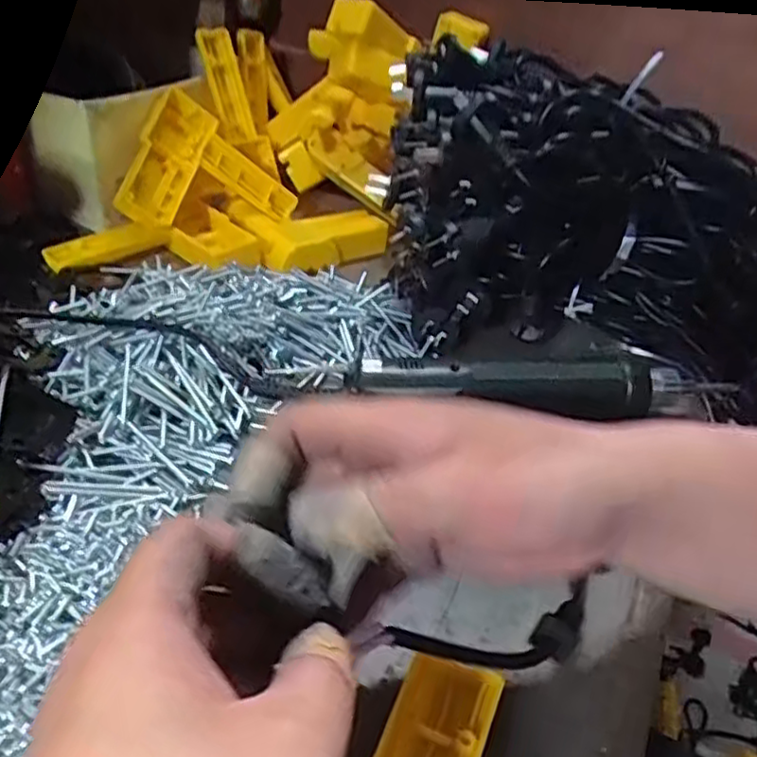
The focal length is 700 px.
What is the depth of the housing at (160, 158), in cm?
60.6
